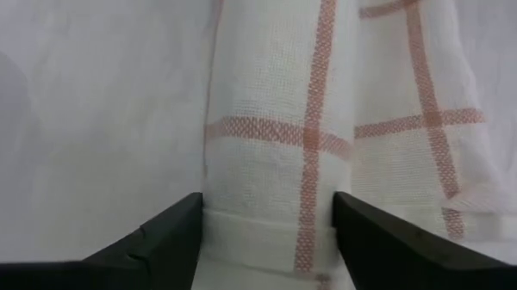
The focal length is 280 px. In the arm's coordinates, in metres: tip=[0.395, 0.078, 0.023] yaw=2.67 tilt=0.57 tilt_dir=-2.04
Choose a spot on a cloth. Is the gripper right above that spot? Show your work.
Cloth: pixel (302, 83)
Where the gripper would land: (268, 204)
Error right in the picture ≈ 0.014 m
Error up in the picture ≈ 0.050 m
Picture right, in the arm's axes = (cos(yaw), sin(yaw)) = (cos(2.67), sin(2.67)) = (-0.891, 0.454)
Picture up, in the arm's axes = (-sin(yaw), cos(yaw)) = (-0.454, -0.891)
Move = error right × picture right + error up × picture up = 0.014 × (-0.891, 0.454) + 0.050 × (-0.454, -0.891) = (-0.035, -0.038) m
Target = tip + move = (0.395, 0.078) + (-0.035, -0.038) = (0.360, 0.040) m
Length of the move = √((-0.035)² + (-0.038)²) = 0.052 m
Lined up (within 0.02 m)? 0.052 ≥ 0.02, so no
